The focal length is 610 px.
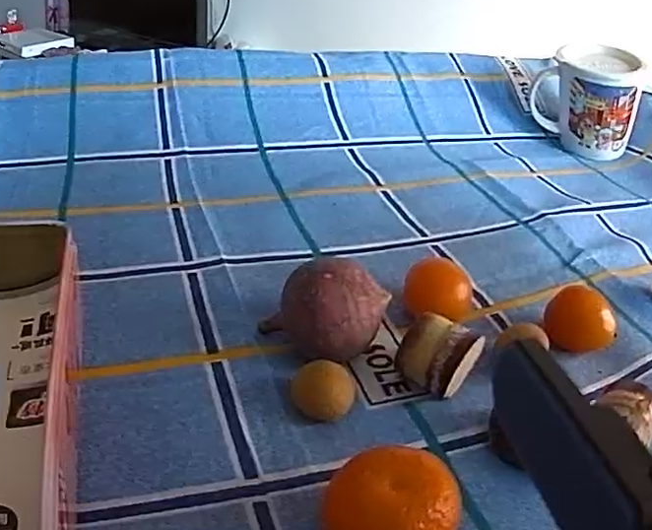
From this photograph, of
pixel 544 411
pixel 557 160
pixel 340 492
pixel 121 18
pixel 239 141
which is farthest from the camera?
pixel 121 18

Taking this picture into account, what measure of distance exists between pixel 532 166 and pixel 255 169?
0.823ft

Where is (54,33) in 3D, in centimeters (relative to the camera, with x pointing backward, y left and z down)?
(-219.2, 112.5, -95.2)

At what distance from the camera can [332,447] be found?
0.792ft

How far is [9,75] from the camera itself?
17.99 inches

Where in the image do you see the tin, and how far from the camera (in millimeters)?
(23,484), 198 millimeters

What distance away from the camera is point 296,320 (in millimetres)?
268

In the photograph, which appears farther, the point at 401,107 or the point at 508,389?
the point at 401,107

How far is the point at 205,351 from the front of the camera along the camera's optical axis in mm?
282

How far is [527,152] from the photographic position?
0.552 metres

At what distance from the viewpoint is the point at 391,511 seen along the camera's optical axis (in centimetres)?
18.2

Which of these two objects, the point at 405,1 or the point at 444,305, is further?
the point at 405,1

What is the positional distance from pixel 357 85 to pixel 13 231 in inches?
14.63

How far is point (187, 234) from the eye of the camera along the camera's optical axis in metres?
0.368

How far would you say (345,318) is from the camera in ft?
0.866

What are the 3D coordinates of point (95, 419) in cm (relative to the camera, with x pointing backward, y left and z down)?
(-23.8, 9.5, 6.8)

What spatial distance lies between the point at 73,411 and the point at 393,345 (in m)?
0.156

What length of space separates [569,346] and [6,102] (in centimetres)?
45.9
